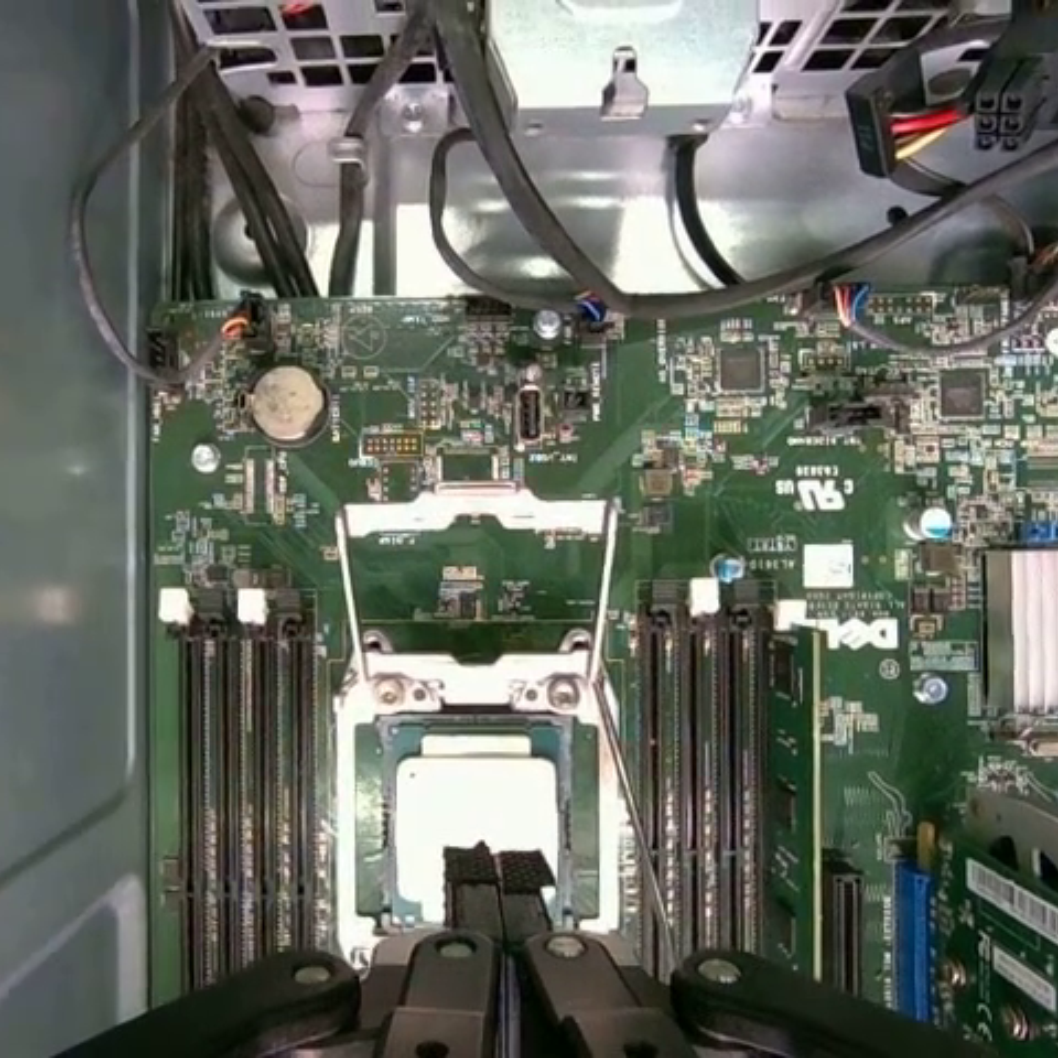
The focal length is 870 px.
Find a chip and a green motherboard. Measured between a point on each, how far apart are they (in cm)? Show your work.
Chip: at (964, 386), depth ≈ 23.0 cm
Green motherboard: at (796, 494), depth ≈ 23.3 cm
Gap across the image ≈ 5.3 cm
Depth gap = 23.3 - 23.0 = 0.3 cm
Straight-line distance = √(gap across the image² + depth gap²) = √(5.3² + 0.3²) = 5.3 cm
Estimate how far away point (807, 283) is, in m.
0.226
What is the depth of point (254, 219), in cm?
25.2
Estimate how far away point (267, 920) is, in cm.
23.6
